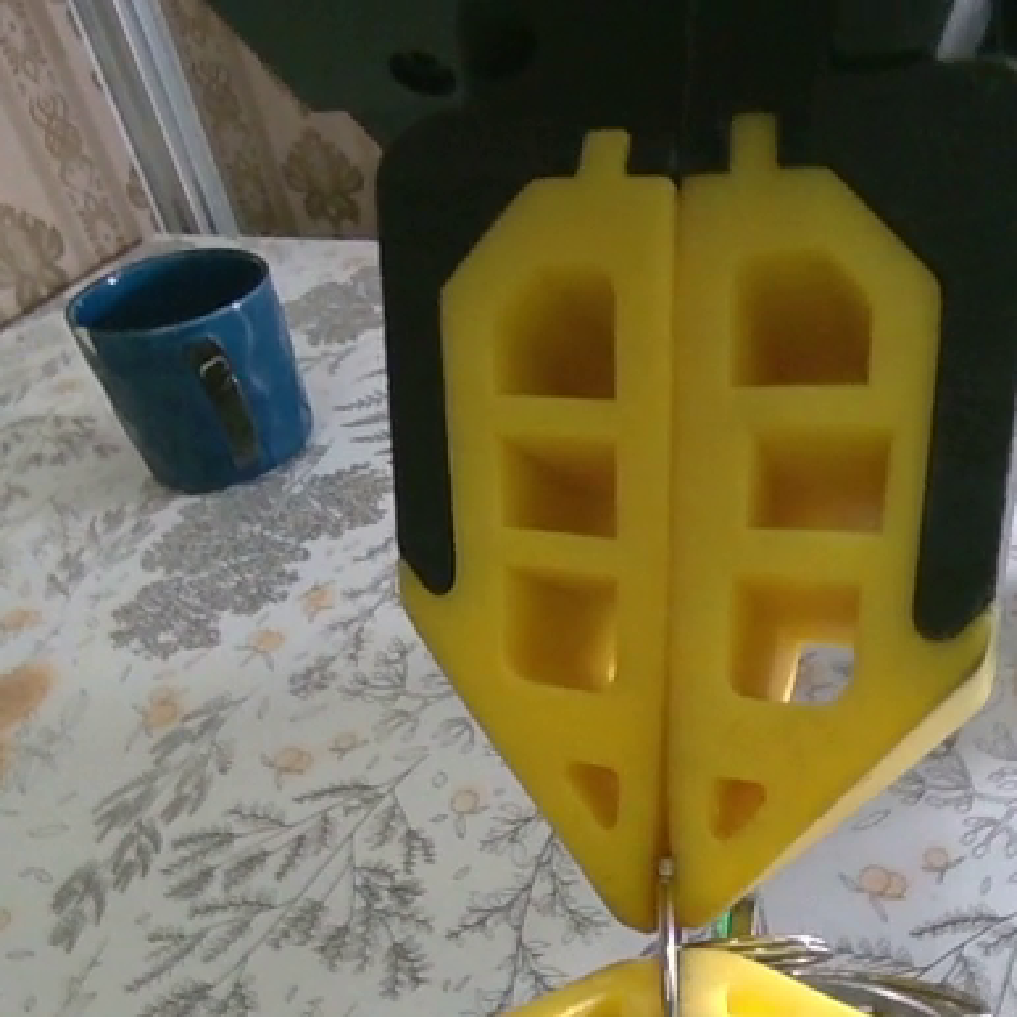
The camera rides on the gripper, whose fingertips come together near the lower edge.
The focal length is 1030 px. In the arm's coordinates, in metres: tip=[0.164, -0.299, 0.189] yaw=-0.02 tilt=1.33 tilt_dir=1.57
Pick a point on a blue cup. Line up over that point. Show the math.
Blue cup: at (198, 367)
Going straight down, the gripper lands at: (676, 1009)
Offset right in the image ≈ -0.206 m
Offset up in the image ≈ 0.357 m
Image right, in the arm's axes = (cos(yaw), sin(yaw)) = (cos(-0.02), sin(-0.02)) = (1.000, -0.020)
Image up, in the arm's axes = (-sin(yaw), cos(yaw)) = (0.020, 1.000)
Move = offset right × image right + offset up × image up = -0.206 × (1.000, -0.020) + 0.357 × (0.020, 1.000) = (-0.199, 0.361) m
Goal = tip + move = (0.164, -0.299) + (-0.199, 0.361) = (-0.035, 0.062) m
Length of the move = √((-0.199)² + 0.361²) = 0.412 m
Lined up before the move (within 0.02 m)? 0.412 ≥ 0.02, so no
